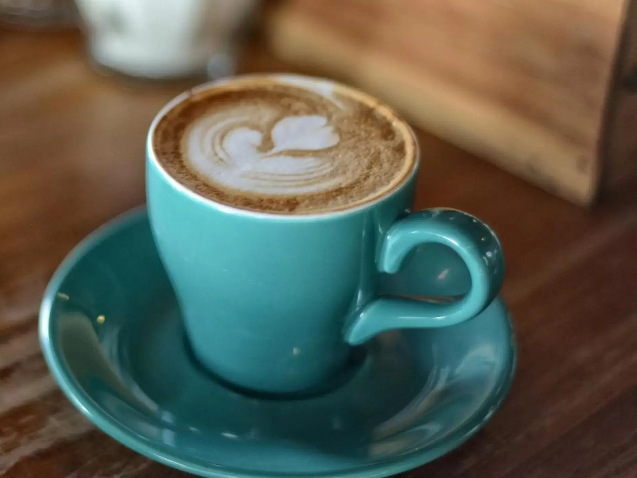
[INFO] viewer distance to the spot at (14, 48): 29.2 inches
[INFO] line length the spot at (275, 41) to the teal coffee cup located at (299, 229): 9.8 inches
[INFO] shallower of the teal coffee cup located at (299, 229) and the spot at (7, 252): the teal coffee cup located at (299, 229)
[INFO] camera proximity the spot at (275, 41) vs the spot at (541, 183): the spot at (541, 183)
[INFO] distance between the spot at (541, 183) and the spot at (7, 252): 8.2 inches
